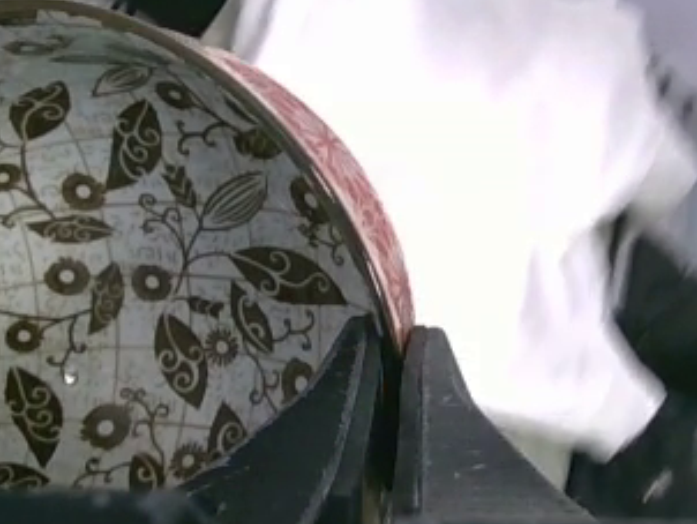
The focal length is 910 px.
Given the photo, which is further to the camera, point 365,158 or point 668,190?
point 668,190

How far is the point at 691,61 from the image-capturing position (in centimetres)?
71.2

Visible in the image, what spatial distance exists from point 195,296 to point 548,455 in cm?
32.7

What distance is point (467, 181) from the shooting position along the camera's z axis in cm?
51.7

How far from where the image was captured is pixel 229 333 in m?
0.196

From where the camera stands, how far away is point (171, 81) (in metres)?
0.177

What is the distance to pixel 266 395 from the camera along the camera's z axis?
7.61 inches

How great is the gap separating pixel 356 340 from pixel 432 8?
0.462m

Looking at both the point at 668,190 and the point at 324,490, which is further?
the point at 668,190

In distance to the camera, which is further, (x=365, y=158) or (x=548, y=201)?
(x=548, y=201)

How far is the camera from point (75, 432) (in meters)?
0.199

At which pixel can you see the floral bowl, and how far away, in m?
(98, 243), 0.202 m

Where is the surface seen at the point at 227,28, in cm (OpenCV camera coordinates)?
(-6.1, -11.9, 46.5)

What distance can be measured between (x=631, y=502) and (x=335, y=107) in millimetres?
267

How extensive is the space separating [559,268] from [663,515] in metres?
0.149

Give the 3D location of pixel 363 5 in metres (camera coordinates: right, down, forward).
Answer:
(0.009, -0.145, 0.509)

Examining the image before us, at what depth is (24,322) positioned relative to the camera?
20.2cm

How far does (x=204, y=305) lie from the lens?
0.651 feet
